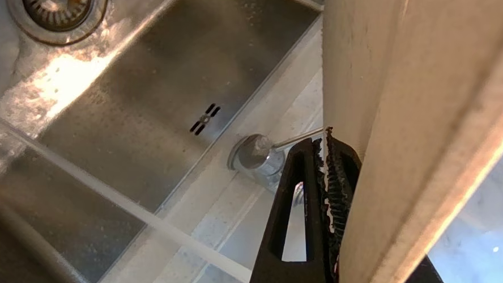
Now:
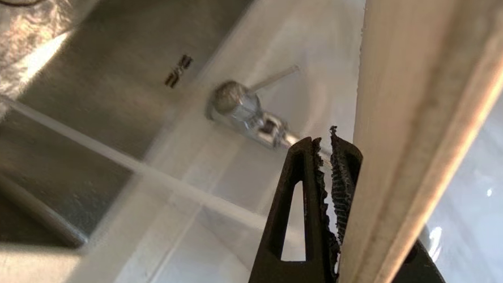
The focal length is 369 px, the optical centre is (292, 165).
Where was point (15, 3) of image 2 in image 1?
[52, 42]
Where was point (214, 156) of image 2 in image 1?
[232, 208]
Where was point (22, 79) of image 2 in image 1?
[48, 115]
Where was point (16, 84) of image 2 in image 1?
[41, 119]
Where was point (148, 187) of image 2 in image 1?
[162, 236]
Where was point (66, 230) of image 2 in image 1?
[71, 277]
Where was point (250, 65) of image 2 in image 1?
[277, 119]
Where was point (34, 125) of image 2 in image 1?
[53, 162]
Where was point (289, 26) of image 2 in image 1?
[317, 81]
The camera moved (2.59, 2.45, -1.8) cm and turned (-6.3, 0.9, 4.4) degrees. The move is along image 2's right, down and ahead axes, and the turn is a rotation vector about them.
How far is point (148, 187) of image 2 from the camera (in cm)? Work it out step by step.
In image 1: (162, 236)
Lens distortion: small
Corrected for the turn = (162, 236) rotated by (6.3, -0.9, -4.4) degrees = (162, 205)
Parallax in y = 205 - 187 = 18 px
Pixels from centre = 205 - 165 = 40 px
Depth = (focal length * move down - pixels from centre * move ahead) / parallax = (369 * 2.45 - 40 * (-1.8)) / 18 = (904.05 - (-72)) / 18 = 976.05 / 18 = 54.2 cm
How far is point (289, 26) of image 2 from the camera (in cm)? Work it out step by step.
In image 1: (317, 81)
Lens distortion: small
Corrected for the turn = (317, 81) rotated by (6.3, -0.9, -4.4) degrees = (304, 36)
Parallax in x = 304 - 289 = 15 px
Pixels from centre = 304 - 292 = 12 px
Depth = (focal length * move right - pixels from centre * move ahead) / parallax = (369 * 2.59 - 12 * (-1.8)) / 15 = (955.71 - (-21.6)) / 15 = 977.31 / 15 = 65.2 cm
